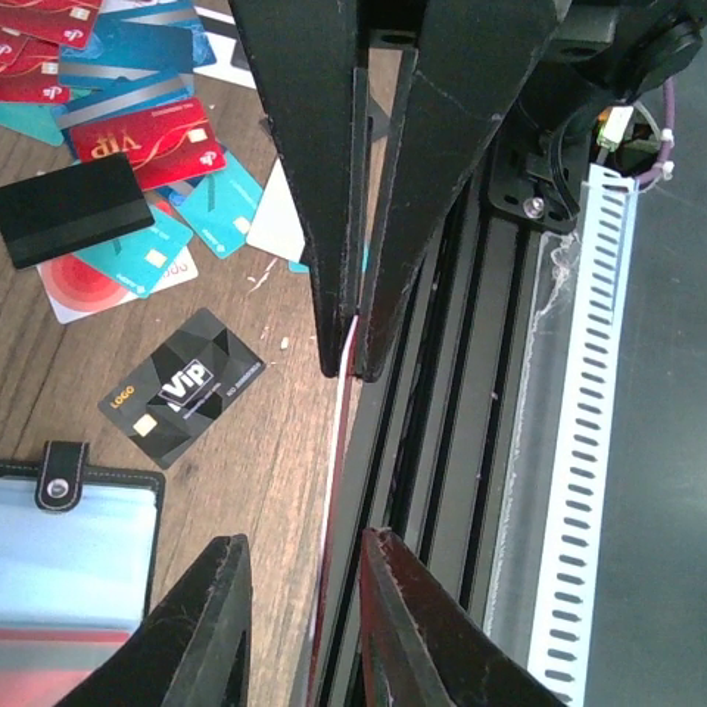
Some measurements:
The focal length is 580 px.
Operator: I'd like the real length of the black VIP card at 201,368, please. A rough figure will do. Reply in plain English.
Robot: 9 centimetres.
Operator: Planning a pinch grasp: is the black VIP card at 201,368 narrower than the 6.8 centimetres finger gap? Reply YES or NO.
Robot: YES
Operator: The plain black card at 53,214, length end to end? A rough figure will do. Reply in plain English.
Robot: Around 9 centimetres long.
